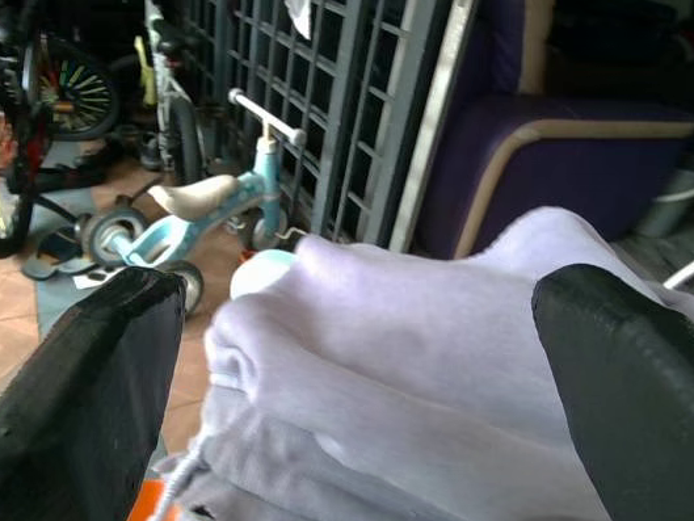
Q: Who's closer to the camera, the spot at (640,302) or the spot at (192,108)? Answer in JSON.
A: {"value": "spot at (640,302)"}
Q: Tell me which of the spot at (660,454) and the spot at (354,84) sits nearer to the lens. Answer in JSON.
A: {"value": "spot at (660,454)"}
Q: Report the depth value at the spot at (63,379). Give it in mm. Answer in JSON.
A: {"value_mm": 61}
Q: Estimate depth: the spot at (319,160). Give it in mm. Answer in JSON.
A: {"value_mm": 1404}
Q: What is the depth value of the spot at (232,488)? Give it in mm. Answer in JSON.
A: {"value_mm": 174}
